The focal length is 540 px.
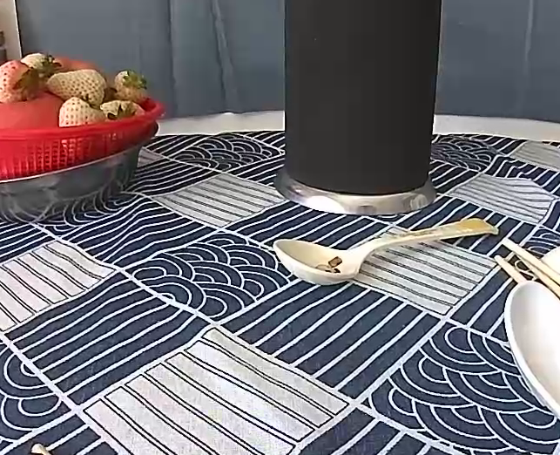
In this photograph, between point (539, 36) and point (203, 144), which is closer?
point (203, 144)

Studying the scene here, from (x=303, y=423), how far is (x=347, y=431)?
0.64 inches

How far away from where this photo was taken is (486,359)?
21.2cm

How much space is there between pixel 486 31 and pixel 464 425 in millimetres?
499

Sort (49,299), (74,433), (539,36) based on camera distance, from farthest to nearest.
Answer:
(539,36)
(49,299)
(74,433)

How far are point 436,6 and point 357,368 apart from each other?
0.240 m

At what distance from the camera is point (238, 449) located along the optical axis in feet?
0.558

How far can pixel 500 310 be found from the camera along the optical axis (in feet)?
0.805

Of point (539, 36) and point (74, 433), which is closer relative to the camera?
point (74, 433)

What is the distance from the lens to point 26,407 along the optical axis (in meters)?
0.186

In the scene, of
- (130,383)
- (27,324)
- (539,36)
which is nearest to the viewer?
(130,383)

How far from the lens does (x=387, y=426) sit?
0.179 metres

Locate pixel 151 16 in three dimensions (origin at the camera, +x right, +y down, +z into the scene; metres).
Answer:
(-0.135, -0.231, 0.539)

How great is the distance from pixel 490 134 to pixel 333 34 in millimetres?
298

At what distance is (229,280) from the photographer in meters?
0.274

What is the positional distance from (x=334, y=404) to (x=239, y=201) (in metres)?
0.203

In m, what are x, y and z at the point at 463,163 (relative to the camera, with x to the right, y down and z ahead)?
(0.160, -0.060, 0.452)

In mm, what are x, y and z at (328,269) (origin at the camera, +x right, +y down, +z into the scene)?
(25, 21, 275)

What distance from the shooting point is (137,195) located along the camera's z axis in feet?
1.241

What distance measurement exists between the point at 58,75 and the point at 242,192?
6.13 inches

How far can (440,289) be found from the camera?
0.866ft

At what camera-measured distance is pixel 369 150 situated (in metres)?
0.338

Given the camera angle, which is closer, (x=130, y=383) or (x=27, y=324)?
(x=130, y=383)
